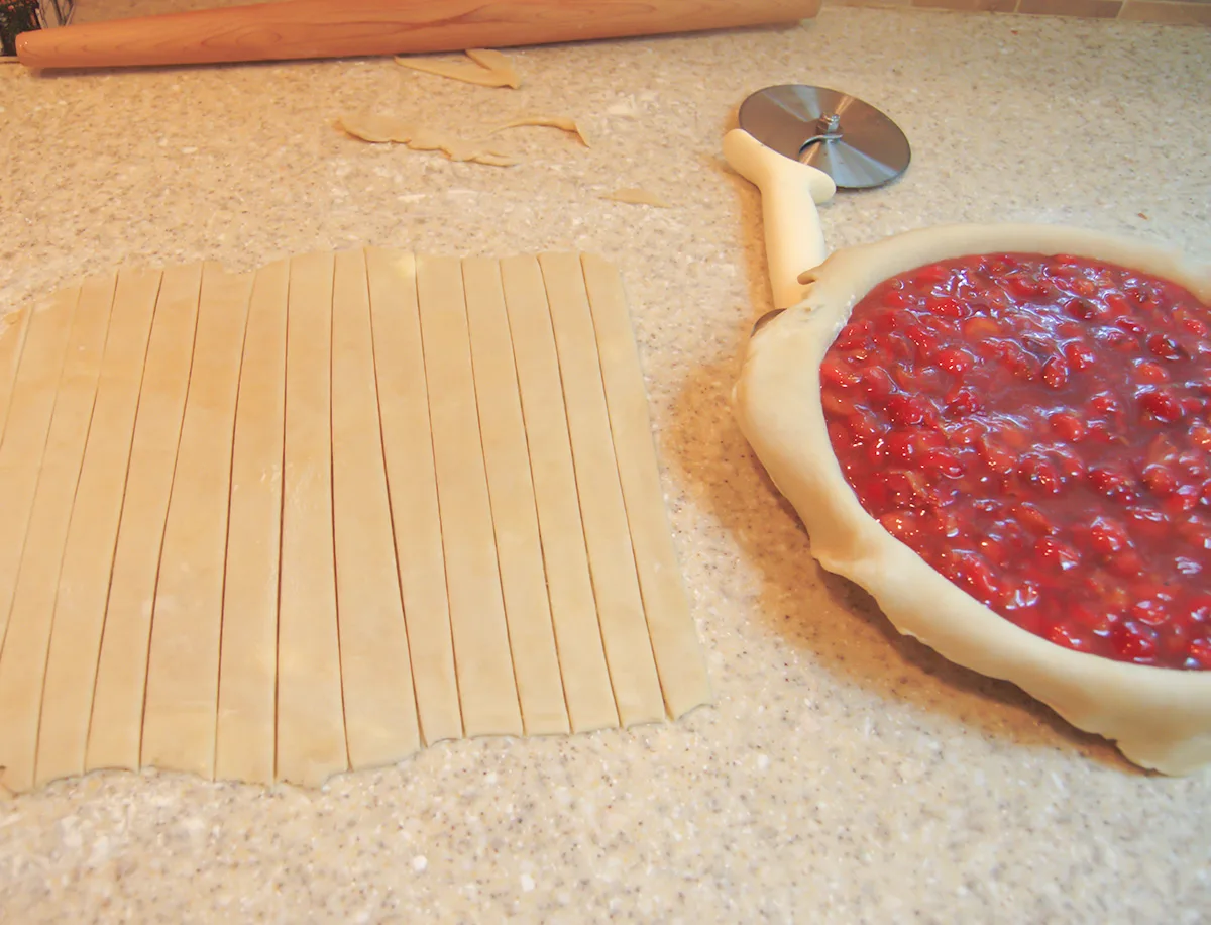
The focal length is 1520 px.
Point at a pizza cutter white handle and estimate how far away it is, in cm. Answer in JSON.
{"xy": [783, 211], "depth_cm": 78.6}
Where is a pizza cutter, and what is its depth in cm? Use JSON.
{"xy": [807, 169], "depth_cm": 80.7}
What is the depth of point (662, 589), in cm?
65.5
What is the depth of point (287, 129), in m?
0.843
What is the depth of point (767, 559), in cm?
67.8
